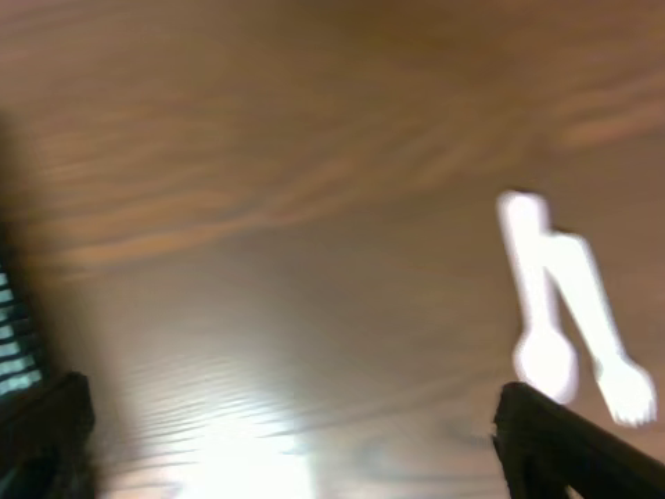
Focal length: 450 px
Left or right of the claw is the white plastic fork at (x=624, y=380)?
The white plastic fork at (x=624, y=380)? right.

Suppose you drive the end effector forward by 310mm. Would you still come up short of the white plastic fork at (x=624, y=380)? Return a boolean.
False

What side-to-side motion aligns the claw with the white utensil handle at (x=522, y=214), in mm?
177mm right, roughly.

How far forward is the white utensil handle at (x=522, y=214), measured from the fingertips along where the gripper points, in mm?
251mm in the pointing direction.

